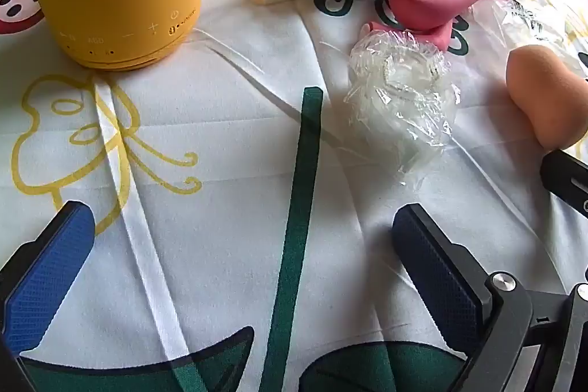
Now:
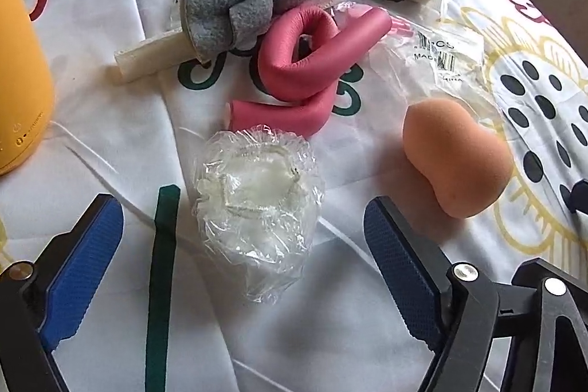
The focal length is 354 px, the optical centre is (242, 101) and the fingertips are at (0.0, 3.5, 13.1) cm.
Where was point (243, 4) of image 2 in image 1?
out of view
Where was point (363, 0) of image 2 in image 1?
out of view
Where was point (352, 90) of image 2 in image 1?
[460, 37]
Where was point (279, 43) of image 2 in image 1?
out of view
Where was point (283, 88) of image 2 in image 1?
[413, 16]
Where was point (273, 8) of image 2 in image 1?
out of view
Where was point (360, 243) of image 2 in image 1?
[476, 158]
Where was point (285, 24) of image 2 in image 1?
out of view
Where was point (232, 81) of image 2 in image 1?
[362, 13]
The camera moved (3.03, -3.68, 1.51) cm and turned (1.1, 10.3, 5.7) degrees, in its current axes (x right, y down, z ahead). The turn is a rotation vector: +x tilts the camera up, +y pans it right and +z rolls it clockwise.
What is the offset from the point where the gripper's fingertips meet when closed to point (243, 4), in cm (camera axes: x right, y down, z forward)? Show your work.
In image 1: out of view, so can't triangulate
Depth by eye: about 15.4 cm
Right of the camera: about 0.0 cm
Down from the camera: about -4.4 cm
Offset = (right, down, depth) - fingertips = (0.0, -4.4, 15.4) - (0.0, 3.5, 13.1) = (0.0, -7.9, 2.3) cm
Between the fingers? no
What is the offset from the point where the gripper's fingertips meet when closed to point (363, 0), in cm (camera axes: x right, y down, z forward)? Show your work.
In image 1: out of view, so can't triangulate
Depth by eye: about 22.2 cm
Right of the camera: about 8.1 cm
Down from the camera: about -6.9 cm
Offset = (right, down, depth) - fingertips = (8.1, -6.9, 22.2) - (0.0, 3.5, 13.1) = (8.1, -10.4, 9.1) cm
Between the fingers? no
